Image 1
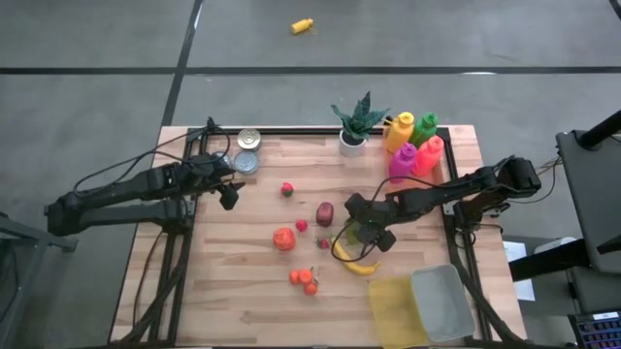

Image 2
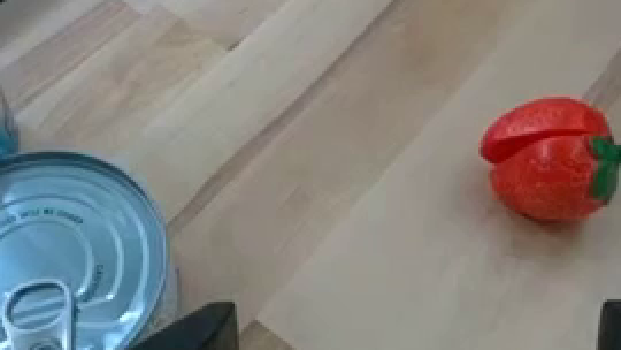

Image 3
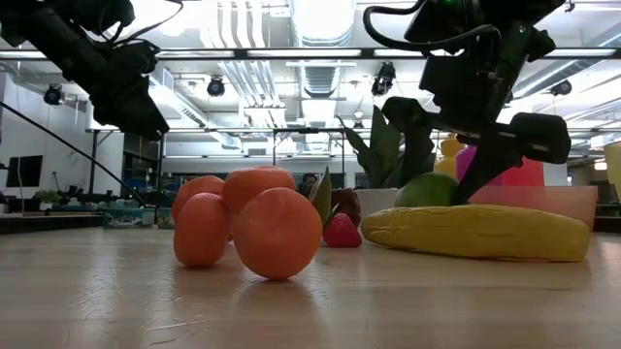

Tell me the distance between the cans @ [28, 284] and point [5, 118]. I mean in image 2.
0.078 m.
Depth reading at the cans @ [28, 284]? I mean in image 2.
0.234 m.
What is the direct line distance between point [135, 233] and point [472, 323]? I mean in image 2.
0.120 m.
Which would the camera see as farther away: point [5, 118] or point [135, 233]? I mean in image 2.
Point [5, 118].
